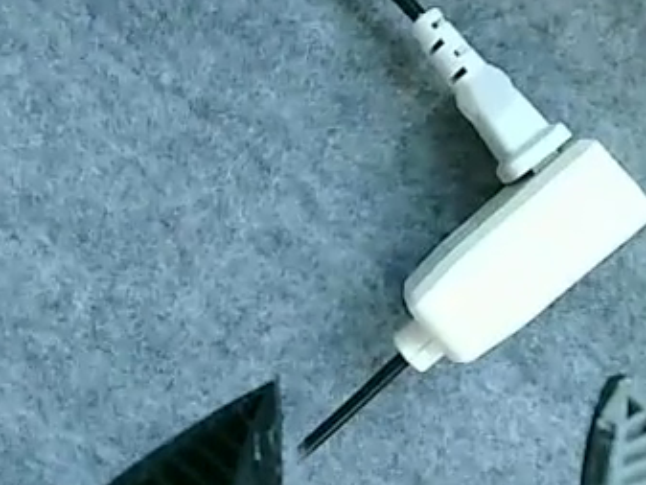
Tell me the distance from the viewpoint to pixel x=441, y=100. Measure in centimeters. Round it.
20 centimeters
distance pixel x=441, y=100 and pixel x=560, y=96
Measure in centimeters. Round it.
3 centimeters
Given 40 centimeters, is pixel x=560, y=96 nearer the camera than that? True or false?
True
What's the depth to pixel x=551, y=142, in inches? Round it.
7 inches
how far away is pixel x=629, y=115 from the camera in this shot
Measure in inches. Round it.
8 inches
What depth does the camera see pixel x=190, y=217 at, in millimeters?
199 millimeters
